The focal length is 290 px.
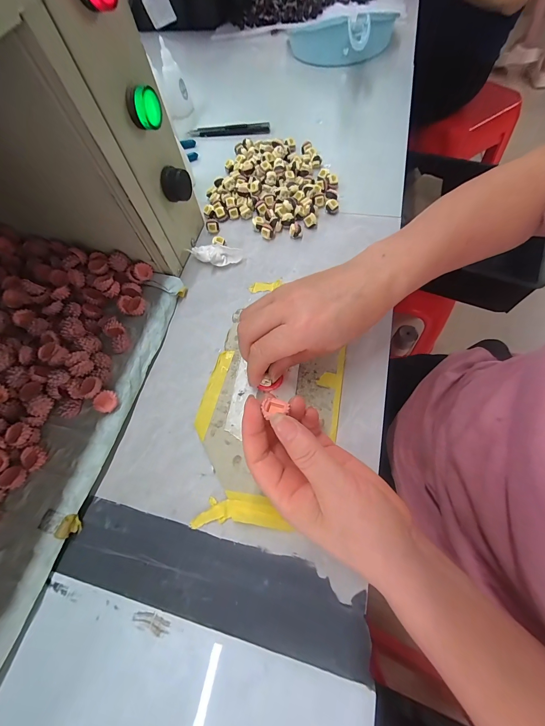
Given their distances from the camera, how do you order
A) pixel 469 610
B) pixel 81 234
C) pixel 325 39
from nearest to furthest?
1. pixel 469 610
2. pixel 81 234
3. pixel 325 39

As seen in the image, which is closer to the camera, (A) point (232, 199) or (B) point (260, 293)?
(B) point (260, 293)

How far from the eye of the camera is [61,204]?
274 millimetres

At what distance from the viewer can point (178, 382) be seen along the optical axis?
0.947 ft

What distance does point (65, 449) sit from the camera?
254mm

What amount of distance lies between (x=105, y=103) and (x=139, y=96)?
0.097 ft

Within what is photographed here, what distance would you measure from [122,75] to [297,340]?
0.245m

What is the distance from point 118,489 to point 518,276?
0.692 meters

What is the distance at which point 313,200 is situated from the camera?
1.207 feet

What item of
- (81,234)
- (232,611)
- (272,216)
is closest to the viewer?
(232,611)

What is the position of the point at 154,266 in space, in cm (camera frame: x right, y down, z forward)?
(-13.4, -10.9, 32.3)

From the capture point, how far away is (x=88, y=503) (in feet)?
0.809

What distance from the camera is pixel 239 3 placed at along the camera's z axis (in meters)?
0.625

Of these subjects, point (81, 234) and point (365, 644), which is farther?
point (81, 234)

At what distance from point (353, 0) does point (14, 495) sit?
1.076 metres

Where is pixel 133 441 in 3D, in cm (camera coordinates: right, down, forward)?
(-13.1, 7.4, 26.8)

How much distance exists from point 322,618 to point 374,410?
0.159m

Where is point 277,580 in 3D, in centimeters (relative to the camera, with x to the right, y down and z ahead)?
(0.4, 16.0, 21.0)

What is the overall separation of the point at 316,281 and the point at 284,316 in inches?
1.50

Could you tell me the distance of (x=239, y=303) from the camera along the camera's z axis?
1.056ft

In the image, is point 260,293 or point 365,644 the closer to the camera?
point 365,644

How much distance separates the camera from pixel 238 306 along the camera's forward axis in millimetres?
320

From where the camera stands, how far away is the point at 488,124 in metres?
0.887
